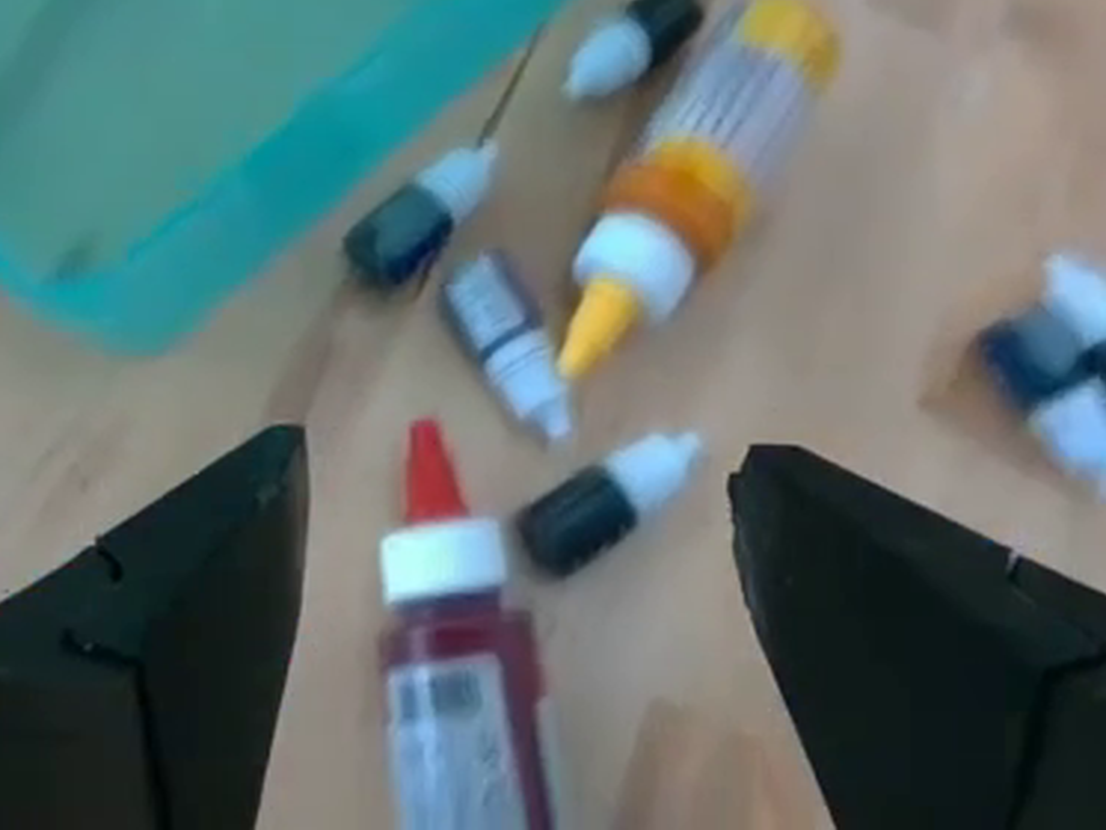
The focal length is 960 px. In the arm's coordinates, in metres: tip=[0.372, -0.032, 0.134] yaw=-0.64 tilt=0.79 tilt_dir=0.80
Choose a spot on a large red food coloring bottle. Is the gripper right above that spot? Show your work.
Large red food coloring bottle: pixel (472, 724)
Spot straight below the gripper: (434, 594)
Offset right in the picture ≈ 0.008 m
Offset up in the picture ≈ -0.024 m
Picture right, in the arm's axes = (cos(yaw), sin(yaw)) = (cos(-0.64), sin(-0.64)) = (0.802, -0.597)
Picture up, in the arm's axes = (-sin(yaw), cos(yaw)) = (0.597, 0.802)
Move = offset right · picture right + offset up · picture up = 0.008 · (0.802, -0.597) + (-0.024) · (0.597, 0.802) = (-0.008, -0.024) m
Target = tip + move = (0.372, -0.032) + (-0.008, -0.024) = (0.364, -0.056) m
Distance to move = √((-0.008)² + (-0.024)²) = 0.025 m
Lined up (within 0.02 m)? 0.025 ≥ 0.02, so no
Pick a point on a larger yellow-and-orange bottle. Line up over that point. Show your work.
Larger yellow-and-orange bottle: pixel (689, 188)
Spot straight below the gripper: (434, 594)
Offset right in the picture ≈ 0.060 m
Offset up in the picture ≈ 0.095 m
Picture right, in the arm's axes = (cos(yaw), sin(yaw)) = (cos(-0.64), sin(-0.64)) = (0.802, -0.597)
Picture up, in the arm's axes = (-sin(yaw), cos(yaw)) = (0.597, 0.802)
Move = offset right · picture right + offset up · picture up = 0.060 · (0.802, -0.597) + 0.095 · (0.597, 0.802) = (0.105, 0.040) m
Target = tip + move = (0.372, -0.032) + (0.105, 0.040) = (0.477, 0.008) m
Distance to move = √(0.105² + 0.040²) = 0.112 m
Already lined up (within 0.02 m)? 0.112 ≥ 0.02, so no
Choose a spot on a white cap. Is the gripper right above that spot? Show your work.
White cap: pixel (636, 253)
Spot straight below the gripper: (434, 594)
Offset right in the picture ≈ 0.047 m
Offset up in the picture ≈ 0.079 m
Picture right, in the arm's axes = (cos(yaw), sin(yaw)) = (cos(-0.64), sin(-0.64)) = (0.802, -0.597)
Picture up, in the arm's axes = (-sin(yaw), cos(yaw)) = (0.597, 0.802)
Move = offset right · picture right + offset up · picture up = 0.047 · (0.802, -0.597) + 0.079 · (0.597, 0.802) = (0.085, 0.035) m
Target = tip + move = (0.372, -0.032) + (0.085, 0.035) = (0.457, 0.003) m
Distance to move = √(0.085² + 0.035²) = 0.092 m
Lined up (within 0.02 m)? 0.092 ≥ 0.02, so no
